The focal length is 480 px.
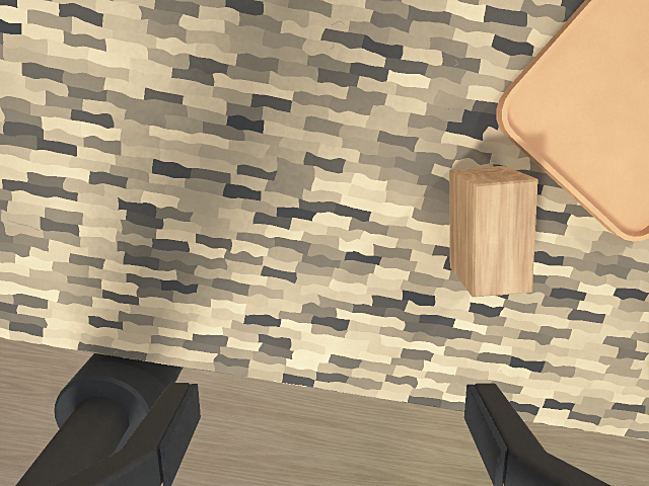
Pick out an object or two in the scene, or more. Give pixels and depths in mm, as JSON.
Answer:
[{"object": "block", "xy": [493, 230], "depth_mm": 338}, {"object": "tray", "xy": [590, 112], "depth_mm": 377}]

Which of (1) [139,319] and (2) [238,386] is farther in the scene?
(2) [238,386]

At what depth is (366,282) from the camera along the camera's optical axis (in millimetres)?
423

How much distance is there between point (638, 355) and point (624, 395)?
0.044 meters

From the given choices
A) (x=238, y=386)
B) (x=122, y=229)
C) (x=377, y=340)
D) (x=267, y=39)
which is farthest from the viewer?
(x=238, y=386)

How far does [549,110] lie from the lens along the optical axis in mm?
377

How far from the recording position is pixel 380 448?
1.428 meters

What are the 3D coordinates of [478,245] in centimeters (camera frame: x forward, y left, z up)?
(34.2, -11.0, -0.2)

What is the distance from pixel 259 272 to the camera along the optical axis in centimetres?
41.9

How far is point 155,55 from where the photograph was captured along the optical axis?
0.365 metres

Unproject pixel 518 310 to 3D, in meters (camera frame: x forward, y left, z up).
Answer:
(0.432, -0.176, -0.061)

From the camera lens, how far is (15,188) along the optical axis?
1.299 ft

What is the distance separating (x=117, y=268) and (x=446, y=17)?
0.341m

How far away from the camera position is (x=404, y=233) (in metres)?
0.409

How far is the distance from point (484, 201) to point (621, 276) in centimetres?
18.7

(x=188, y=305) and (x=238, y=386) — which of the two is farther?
(x=238, y=386)

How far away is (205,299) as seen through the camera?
42.7 centimetres

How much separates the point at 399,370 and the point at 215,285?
7.43 inches
